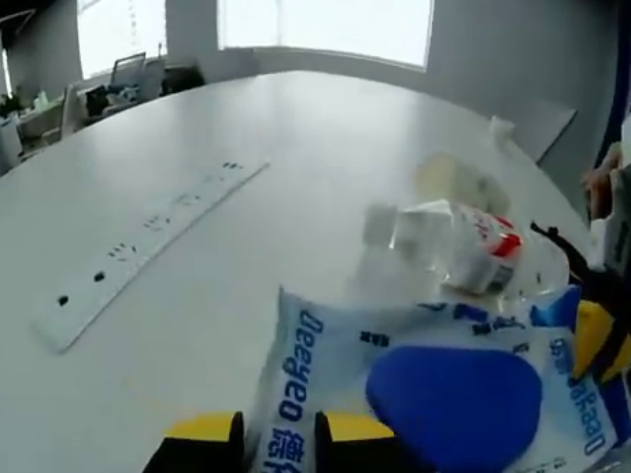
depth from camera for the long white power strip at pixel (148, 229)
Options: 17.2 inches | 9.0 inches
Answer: 9.0 inches
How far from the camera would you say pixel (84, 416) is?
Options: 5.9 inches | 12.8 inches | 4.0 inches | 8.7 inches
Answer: 4.0 inches
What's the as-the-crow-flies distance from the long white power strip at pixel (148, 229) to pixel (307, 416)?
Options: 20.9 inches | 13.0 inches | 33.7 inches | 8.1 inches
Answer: 8.1 inches
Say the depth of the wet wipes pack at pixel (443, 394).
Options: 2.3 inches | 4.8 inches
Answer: 4.8 inches
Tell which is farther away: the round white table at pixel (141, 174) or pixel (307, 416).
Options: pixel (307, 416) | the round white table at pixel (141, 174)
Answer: the round white table at pixel (141, 174)
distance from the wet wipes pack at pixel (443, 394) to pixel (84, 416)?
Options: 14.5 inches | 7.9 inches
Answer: 7.9 inches
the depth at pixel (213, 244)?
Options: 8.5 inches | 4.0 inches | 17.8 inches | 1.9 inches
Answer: 8.5 inches
